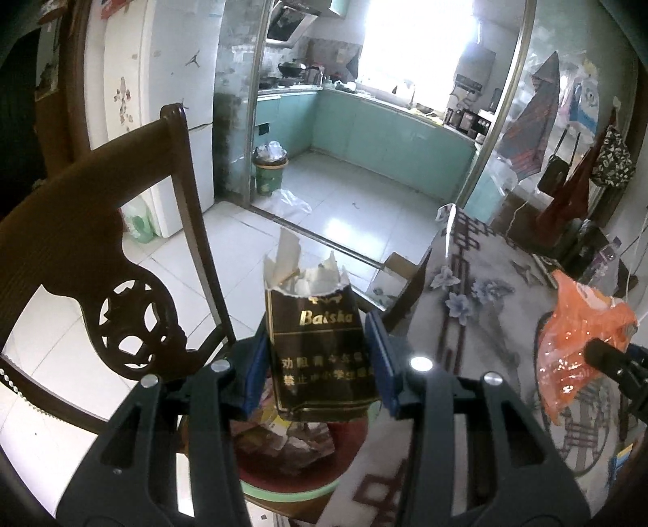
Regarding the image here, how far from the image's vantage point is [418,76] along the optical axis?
211.8cm

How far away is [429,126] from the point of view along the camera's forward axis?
6.697 ft

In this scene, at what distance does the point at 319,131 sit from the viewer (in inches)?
100.26

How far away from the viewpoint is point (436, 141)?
2099mm

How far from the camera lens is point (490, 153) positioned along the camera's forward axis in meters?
0.86

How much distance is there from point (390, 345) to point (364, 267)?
4.677 ft

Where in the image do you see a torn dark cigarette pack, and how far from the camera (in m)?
(320, 345), 0.098 m

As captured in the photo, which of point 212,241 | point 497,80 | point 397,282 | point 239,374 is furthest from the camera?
point 497,80

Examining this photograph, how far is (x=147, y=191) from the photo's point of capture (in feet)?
3.62

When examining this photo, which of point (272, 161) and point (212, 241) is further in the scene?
point (272, 161)

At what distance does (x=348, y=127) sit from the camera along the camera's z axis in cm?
239.9

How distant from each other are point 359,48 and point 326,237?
2.42 meters

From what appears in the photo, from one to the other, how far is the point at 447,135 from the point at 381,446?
2532mm

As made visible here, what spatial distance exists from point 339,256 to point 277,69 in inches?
86.15

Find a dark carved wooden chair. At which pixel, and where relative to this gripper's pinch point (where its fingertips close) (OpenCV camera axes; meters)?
(122,284), offset (-0.270, 0.005, 0.122)

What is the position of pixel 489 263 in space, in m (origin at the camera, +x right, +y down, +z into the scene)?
(0.380, 0.020, 0.479)

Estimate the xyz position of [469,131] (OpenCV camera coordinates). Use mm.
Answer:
(1524, -1282, 2045)

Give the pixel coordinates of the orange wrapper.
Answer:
(579, 345)

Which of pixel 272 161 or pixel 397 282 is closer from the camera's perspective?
pixel 397 282

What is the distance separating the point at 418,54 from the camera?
195.1 centimetres
